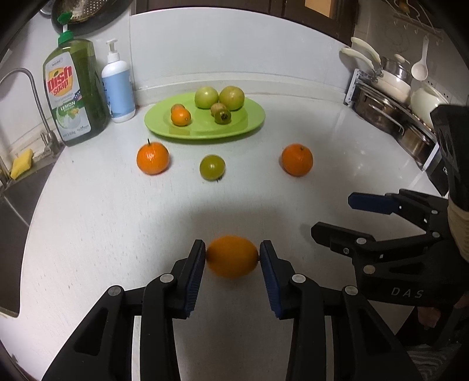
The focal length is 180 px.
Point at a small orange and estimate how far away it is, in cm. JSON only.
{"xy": [297, 158], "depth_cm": 20.2}
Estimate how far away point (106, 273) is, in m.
0.12
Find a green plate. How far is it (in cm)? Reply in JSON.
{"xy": [249, 117], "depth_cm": 30.1}
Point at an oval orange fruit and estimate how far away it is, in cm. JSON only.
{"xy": [232, 256], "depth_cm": 10.5}
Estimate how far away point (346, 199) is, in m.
0.20
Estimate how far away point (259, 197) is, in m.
0.20
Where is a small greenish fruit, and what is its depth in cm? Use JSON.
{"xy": [205, 97], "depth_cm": 30.8}
